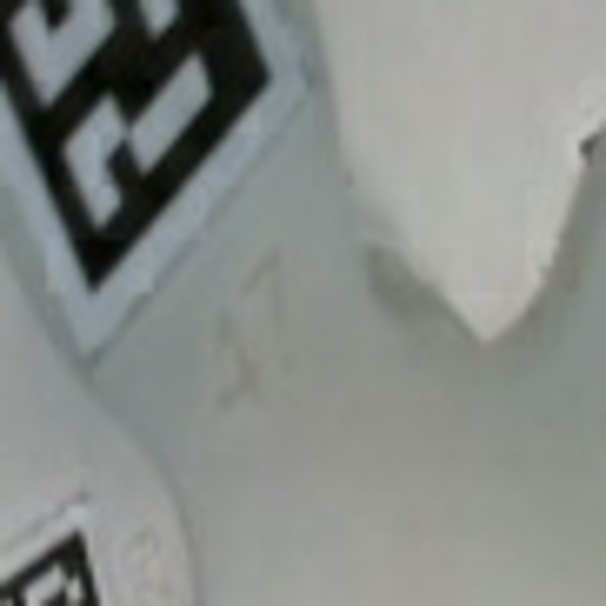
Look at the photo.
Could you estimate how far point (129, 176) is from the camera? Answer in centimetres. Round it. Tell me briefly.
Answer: Point (129, 176) appears at a camera distance of 9 centimetres.
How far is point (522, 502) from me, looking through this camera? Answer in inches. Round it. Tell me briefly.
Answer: The distance between the lens and point (522, 502) is 4 inches.
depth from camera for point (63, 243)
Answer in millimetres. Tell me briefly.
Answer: Measured from the camera, point (63, 243) is 94 millimetres away.
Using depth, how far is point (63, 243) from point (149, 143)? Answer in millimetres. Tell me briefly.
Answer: Going straight from point (63, 243) to point (149, 143) covers 9 millimetres.
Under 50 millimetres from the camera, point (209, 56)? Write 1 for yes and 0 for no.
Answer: 0
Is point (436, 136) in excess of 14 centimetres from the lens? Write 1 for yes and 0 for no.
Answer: 1
